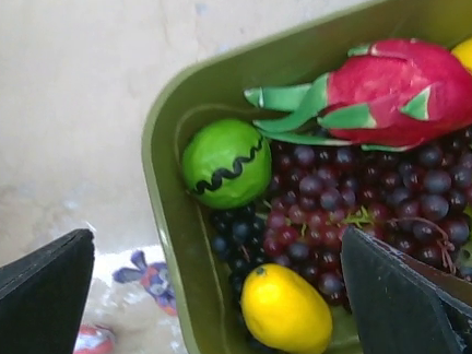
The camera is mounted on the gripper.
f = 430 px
If I put my fingers on the left side of the dragon fruit at (x=401, y=93), from the camera's view, are they between the dragon fruit at (x=401, y=93) and the green fruit at (x=226, y=158)? Answer in JSON.
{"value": "yes"}

If the arm is centered on the green fruit at (x=226, y=158) and needs to be centered on the dragon fruit at (x=401, y=93), does it move left or right in the camera view? Answer in JSON.
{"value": "right"}

With pixel x growing to the right, is the gripper's x-coordinate larger or smaller than the yellow fruit at (x=287, y=316)'s in the camera image? Answer in JSON.
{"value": "smaller"}

If y coordinates were measured upward from the bottom edge of the photo, which of the green fruit at (x=226, y=158) or the yellow fruit at (x=287, y=316) would have the larger y? Answer in JSON.
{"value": "the green fruit"}

